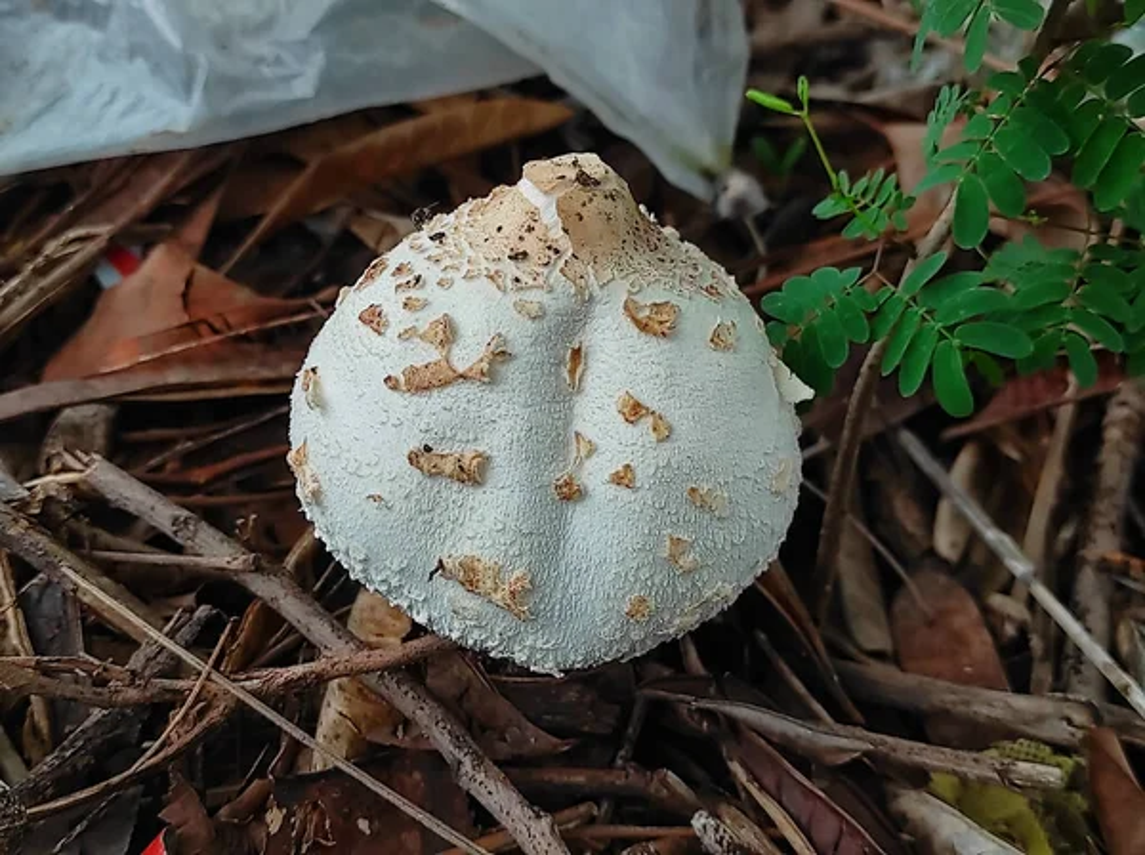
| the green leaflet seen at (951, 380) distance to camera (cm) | 34 |
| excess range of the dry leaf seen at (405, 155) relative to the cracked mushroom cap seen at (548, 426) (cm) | 12 |
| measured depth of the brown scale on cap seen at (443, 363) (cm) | 31 |
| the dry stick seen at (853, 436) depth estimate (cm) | 38 |
